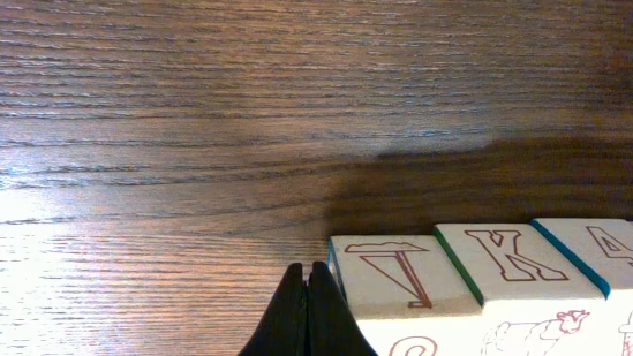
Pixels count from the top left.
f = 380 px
Tell me how to nudge the arm so it's aiming right at the ice-cream block at <627, 263>. Answer in mm. 82 millimetres to the right and 4 millimetres up.
